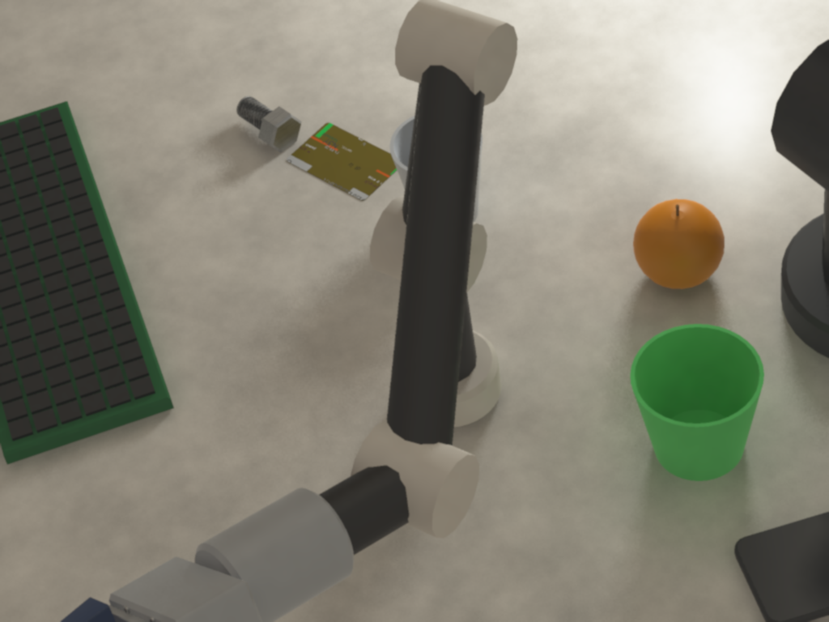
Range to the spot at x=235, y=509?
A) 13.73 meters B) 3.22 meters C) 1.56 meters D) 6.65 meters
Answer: C
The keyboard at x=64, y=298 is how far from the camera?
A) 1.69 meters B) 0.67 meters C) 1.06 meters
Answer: A
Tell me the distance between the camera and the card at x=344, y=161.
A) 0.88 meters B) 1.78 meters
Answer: B
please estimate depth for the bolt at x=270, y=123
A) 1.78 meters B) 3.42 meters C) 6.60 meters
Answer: A
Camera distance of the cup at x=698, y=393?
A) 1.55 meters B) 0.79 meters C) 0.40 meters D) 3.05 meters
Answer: A
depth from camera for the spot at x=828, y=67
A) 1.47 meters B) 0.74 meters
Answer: A
